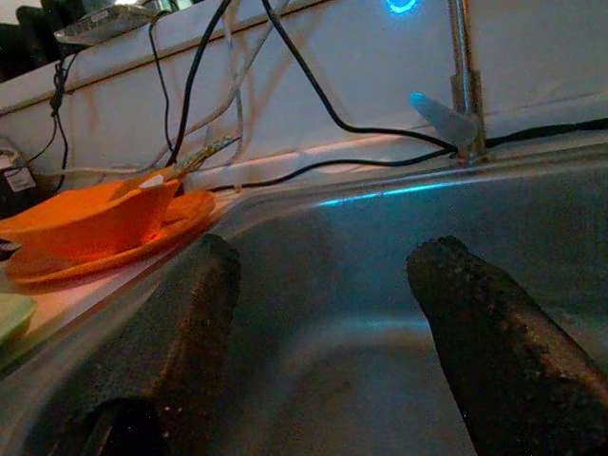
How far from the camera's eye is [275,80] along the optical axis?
458 mm

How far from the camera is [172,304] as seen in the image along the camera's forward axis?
6.9 cm

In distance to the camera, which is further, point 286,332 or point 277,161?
point 277,161

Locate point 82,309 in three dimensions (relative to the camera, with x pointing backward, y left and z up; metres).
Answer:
(-0.280, 0.165, -0.066)

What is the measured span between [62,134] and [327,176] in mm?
455

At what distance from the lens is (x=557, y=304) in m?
0.352

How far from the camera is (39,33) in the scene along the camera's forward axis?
0.614 meters

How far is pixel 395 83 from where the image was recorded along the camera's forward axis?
1.374 ft

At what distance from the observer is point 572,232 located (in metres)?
0.330

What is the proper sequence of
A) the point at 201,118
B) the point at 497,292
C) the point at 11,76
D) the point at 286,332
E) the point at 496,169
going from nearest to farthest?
the point at 497,292, the point at 496,169, the point at 286,332, the point at 201,118, the point at 11,76

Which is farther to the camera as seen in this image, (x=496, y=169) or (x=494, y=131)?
(x=494, y=131)

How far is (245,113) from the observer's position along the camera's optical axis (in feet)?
1.606

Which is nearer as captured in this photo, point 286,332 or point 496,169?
point 496,169

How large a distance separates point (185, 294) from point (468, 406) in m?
0.060

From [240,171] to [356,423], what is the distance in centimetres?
34.3

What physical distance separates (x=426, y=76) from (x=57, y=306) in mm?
408

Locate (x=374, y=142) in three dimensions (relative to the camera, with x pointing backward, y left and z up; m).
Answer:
(-0.447, -0.084, 0.094)

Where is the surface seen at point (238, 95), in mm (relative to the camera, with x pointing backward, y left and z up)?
(-478, 82, 159)

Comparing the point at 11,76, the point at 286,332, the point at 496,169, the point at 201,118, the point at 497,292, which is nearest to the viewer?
the point at 497,292

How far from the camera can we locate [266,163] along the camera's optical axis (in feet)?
1.676

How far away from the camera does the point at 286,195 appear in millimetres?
436

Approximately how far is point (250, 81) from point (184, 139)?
125 mm

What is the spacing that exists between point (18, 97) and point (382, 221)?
24.42 inches
